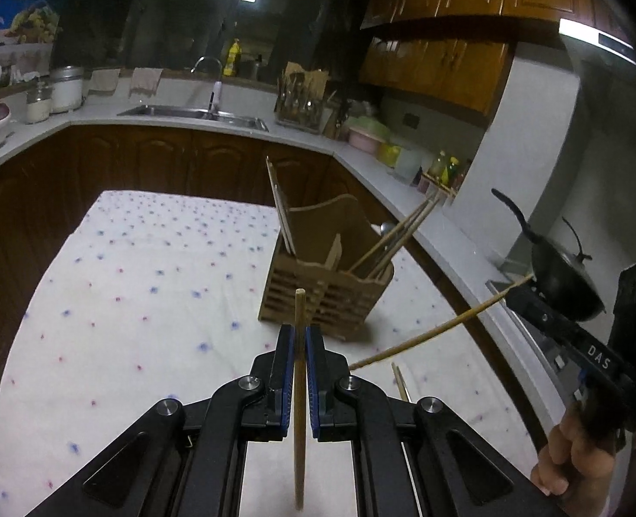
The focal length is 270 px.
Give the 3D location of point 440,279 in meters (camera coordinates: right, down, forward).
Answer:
(0.316, 0.052, 0.636)

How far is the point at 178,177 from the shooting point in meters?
1.142

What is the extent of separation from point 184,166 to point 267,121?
27.21 inches

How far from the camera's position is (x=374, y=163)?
1.389 m

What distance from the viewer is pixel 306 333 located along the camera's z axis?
0.122 meters

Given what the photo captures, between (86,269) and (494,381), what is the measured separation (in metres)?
0.727

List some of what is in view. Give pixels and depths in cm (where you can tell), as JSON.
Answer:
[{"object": "sink", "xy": [197, 114]}, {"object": "slanting chopstick", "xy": [435, 333]}, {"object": "black wok", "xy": [565, 279]}, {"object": "loose chopstick", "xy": [401, 382], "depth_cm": 34.3}, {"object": "white tablecloth", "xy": [137, 283], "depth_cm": 31.8}, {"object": "upright chopstick", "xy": [299, 413]}]

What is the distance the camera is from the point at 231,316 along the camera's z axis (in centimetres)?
34.2

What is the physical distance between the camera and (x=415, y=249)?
0.735 metres

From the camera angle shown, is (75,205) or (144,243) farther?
(75,205)

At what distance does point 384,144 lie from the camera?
1.466 meters

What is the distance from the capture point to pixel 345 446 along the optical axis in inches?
9.60

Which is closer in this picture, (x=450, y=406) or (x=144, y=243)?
(x=450, y=406)

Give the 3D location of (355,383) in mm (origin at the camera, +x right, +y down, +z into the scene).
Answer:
(13, 40, 80)

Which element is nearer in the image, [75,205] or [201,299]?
[201,299]

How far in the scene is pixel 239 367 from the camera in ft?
0.938

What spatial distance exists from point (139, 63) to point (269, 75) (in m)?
0.939

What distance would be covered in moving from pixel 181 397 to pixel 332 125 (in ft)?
5.571
